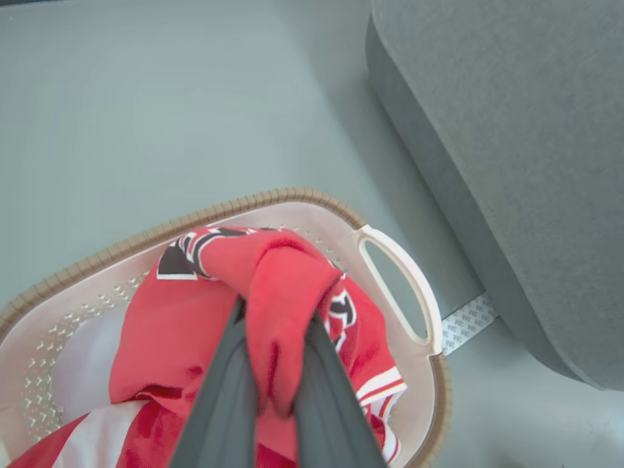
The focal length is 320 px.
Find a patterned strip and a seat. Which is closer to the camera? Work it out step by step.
Patterned strip: at (468, 322), depth ≈ 45.1 cm
Seat: at (534, 163), depth ≈ 28.8 cm
Compare the depths: 28.8 < 45.1
Closer to the camera: seat
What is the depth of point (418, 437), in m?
0.233
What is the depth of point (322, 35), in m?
0.546
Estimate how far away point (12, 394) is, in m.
0.217
